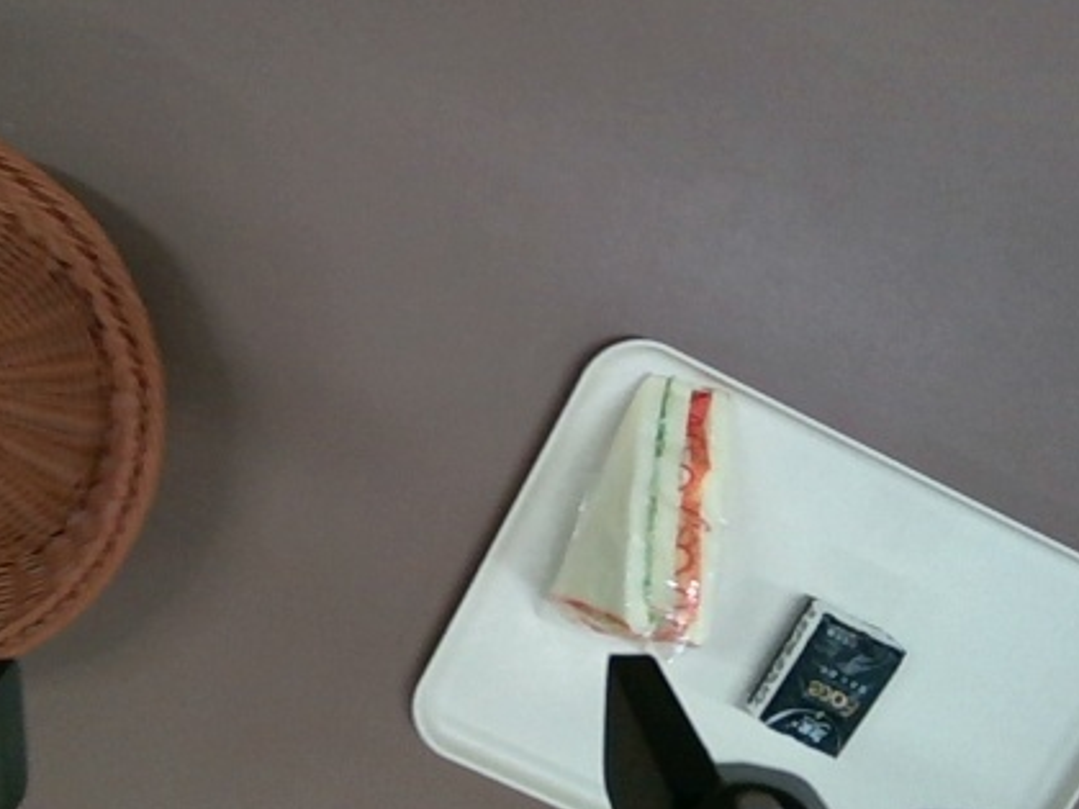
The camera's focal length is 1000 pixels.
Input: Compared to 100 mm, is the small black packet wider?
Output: Nope.
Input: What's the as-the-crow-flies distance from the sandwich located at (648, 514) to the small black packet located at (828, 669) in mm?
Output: About 155 mm.
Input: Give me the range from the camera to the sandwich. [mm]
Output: About 492 mm.
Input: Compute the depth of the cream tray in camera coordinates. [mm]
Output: About 572 mm.
